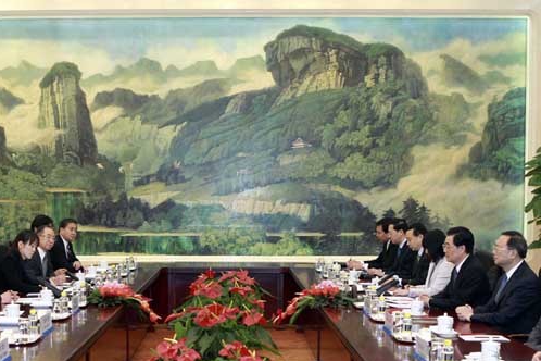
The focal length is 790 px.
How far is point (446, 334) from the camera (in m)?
3.889
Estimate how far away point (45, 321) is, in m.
4.051
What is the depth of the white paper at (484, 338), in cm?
389.3
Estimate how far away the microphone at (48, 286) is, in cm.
587.3
